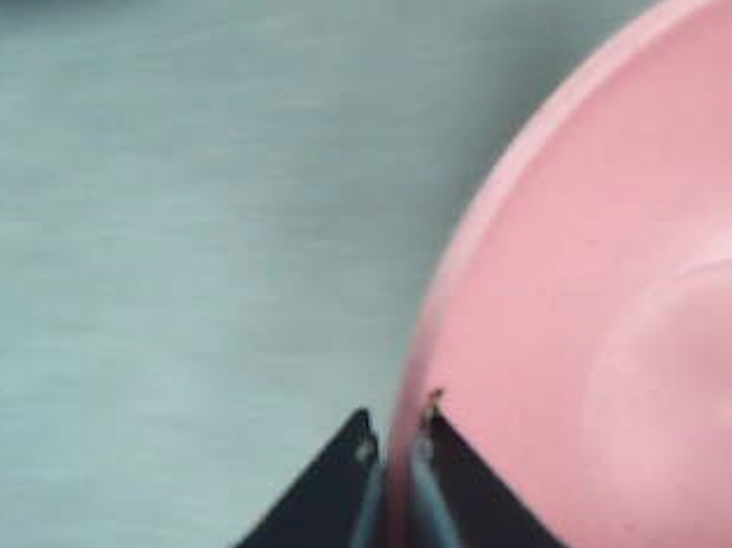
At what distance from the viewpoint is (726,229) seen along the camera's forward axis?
177 millimetres

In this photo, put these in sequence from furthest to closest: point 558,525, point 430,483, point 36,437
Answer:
point 36,437, point 558,525, point 430,483

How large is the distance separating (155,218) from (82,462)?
6.4 centimetres

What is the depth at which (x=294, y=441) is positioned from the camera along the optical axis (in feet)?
0.904

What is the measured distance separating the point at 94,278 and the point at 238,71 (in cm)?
6.7

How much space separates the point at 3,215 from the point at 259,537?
0.194 metres

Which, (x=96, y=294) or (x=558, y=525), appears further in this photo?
(x=96, y=294)

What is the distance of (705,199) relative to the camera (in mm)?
172

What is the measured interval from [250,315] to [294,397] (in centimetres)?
2.4

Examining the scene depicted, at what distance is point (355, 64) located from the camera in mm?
288

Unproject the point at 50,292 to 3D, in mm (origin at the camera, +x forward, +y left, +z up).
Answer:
(269, 80, -5)

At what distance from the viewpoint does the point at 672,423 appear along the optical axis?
0.180 metres

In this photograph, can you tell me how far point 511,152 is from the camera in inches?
4.81

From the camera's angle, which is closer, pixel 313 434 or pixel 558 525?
pixel 558 525

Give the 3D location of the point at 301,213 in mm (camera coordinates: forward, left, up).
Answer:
(282, 17, 16)

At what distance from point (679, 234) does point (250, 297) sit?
0.132m

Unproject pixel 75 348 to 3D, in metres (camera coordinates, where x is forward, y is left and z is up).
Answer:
(0.269, 0.073, -0.019)

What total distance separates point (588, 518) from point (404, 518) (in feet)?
0.212

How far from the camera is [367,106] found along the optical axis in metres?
0.287

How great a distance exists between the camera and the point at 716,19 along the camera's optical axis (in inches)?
5.62

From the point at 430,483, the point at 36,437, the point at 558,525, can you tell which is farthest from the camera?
the point at 36,437

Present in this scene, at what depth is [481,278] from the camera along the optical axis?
0.484 feet

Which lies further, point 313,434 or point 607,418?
point 313,434
